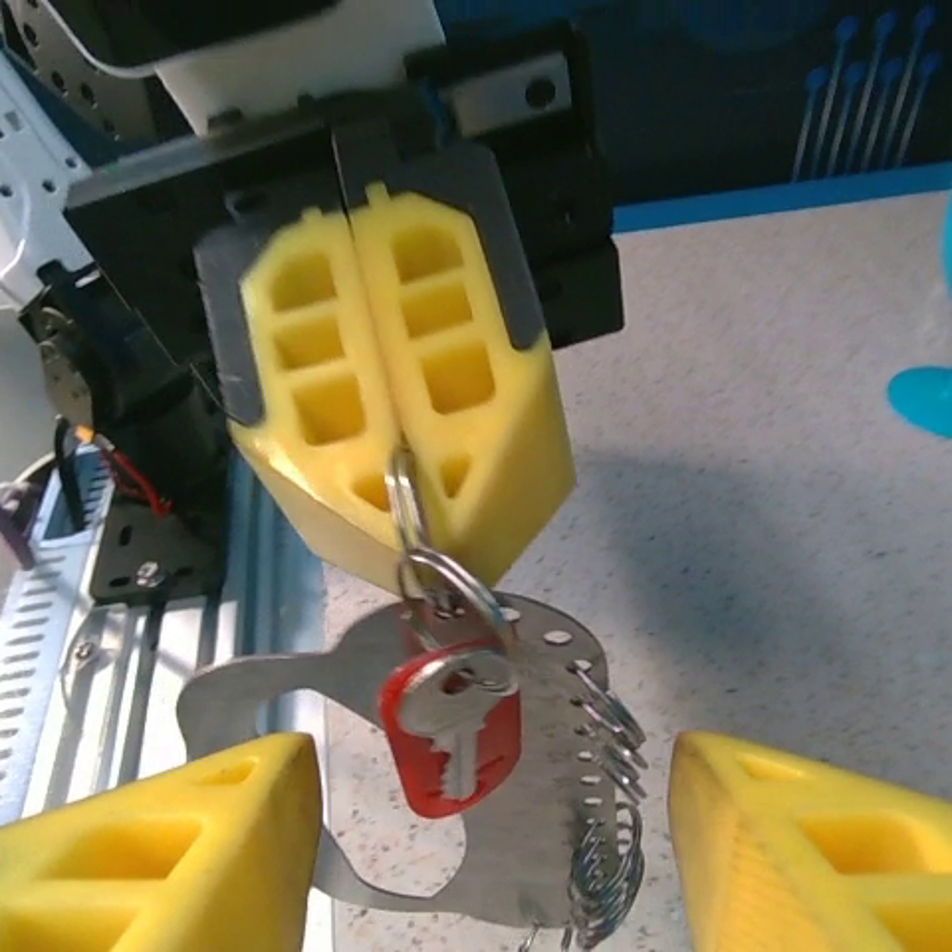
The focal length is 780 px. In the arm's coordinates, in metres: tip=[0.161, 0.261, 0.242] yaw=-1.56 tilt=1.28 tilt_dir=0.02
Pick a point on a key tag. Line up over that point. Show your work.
Key tag: at (421, 762)
Spot straight below the gripper: below the image
Gap right in the image ≈ -0.012 m
Gap up in the image ≈ 0.013 m
Image right, in the arm's axes = (cos(yaw), sin(yaw)) = (cos(-1.56), sin(-1.56)) = (0.011, -1.000)
Image up, in the arm's axes = (-sin(yaw), cos(yaw)) = (1.000, 0.011)
Move = gap right * image right + gap up * image up = -0.012 * (0.011, -1.000) + 0.013 * (1.000, 0.011) = (0.013, 0.012) m
Target = tip + move = (0.161, 0.261) + (0.013, 0.012) = (0.174, 0.273) m
Length of the move = sqrt(0.013^2 + 0.012^2) = 0.018 m
Lined up before moving (within 0.02 m)? 0.018 < 0.02, so yes
